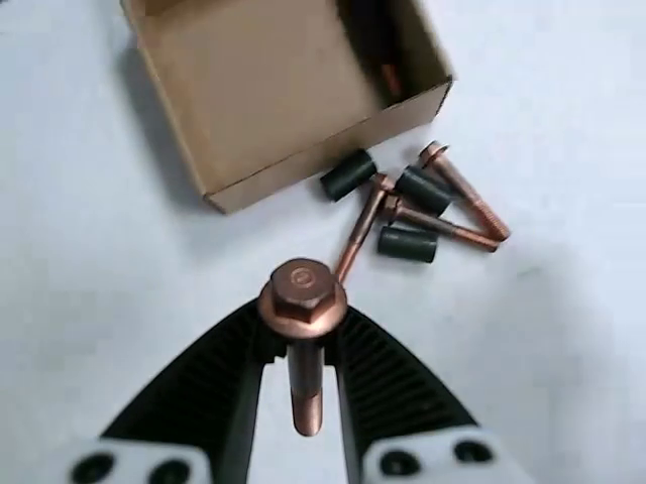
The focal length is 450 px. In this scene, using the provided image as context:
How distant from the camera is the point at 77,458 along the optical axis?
7.3 cm

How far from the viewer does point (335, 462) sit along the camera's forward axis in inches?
10.54

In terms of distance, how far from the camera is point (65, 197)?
1.014 feet

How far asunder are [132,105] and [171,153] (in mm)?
45

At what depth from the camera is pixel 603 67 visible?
0.294 m

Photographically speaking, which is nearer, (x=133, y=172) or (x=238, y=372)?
(x=238, y=372)

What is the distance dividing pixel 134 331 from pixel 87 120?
0.490 feet

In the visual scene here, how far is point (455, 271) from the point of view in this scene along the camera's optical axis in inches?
11.11

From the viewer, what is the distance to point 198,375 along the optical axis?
98 millimetres

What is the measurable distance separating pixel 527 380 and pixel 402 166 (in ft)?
0.491

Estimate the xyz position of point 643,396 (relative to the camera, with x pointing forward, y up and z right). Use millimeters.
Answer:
(262, -90, 185)

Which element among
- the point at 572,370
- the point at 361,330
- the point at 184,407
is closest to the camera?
the point at 184,407

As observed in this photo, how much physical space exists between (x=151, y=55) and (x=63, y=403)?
220 mm

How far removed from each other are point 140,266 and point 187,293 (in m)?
0.036

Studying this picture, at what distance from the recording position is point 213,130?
0.306 meters

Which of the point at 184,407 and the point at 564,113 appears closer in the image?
the point at 184,407

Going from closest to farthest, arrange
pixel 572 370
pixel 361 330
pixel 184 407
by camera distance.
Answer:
1. pixel 184 407
2. pixel 361 330
3. pixel 572 370

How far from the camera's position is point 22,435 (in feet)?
0.931

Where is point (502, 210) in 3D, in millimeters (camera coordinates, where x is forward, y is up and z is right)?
(286, 20, 112)

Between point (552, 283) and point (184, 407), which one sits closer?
point (184, 407)

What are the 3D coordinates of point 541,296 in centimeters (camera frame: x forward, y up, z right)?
(27.6, -3.3, 13.1)

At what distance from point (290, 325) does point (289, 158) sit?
15.0 centimetres

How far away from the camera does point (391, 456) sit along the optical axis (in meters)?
0.076
